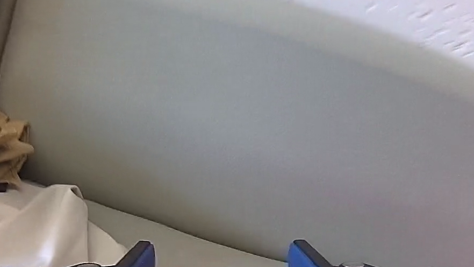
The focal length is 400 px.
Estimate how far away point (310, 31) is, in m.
0.426
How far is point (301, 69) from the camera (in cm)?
42.7
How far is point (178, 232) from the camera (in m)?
0.454
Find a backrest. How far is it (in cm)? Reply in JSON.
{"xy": [223, 116], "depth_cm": 44.6}
